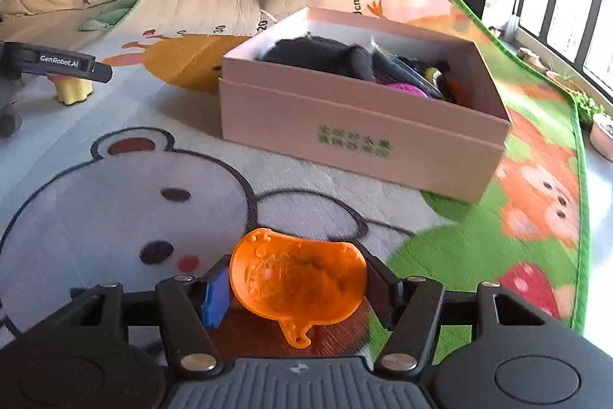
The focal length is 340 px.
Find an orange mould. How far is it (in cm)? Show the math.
Position in the image: (296, 285)
Opposite edges: (286, 341), (305, 238)
Size in pixels = sqrt((305 - 286)^2 + (341 - 238)^2) = 105 px
Physical size: about 4.1 cm
Depth = focal length * physical size / size in pixels = 340 * 4.1 / 105 = 13.3 cm
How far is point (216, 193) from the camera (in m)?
0.22
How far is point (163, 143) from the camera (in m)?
0.26
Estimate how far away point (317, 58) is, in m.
0.24
